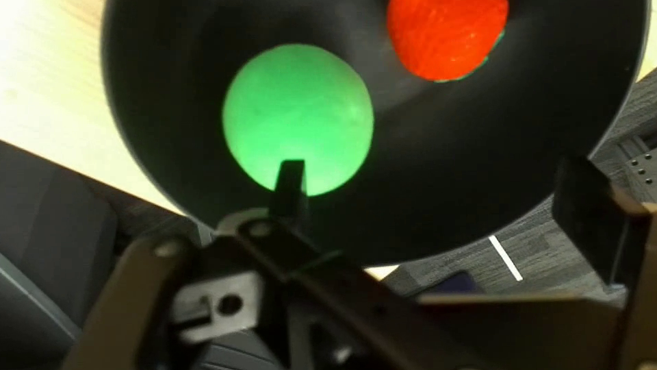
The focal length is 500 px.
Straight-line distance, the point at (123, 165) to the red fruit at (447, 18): 18.6 cm.
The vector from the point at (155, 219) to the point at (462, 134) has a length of 118.9 cm.
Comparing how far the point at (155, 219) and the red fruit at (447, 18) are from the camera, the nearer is the red fruit at (447, 18).
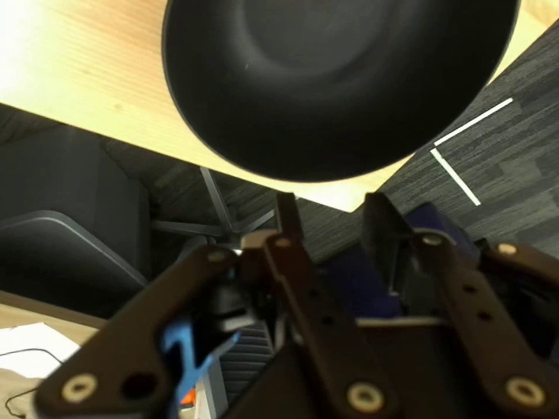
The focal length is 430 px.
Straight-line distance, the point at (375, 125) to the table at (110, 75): 17.4 cm.
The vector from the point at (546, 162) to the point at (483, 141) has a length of 26.5 cm.
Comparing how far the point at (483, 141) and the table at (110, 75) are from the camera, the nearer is the table at (110, 75).
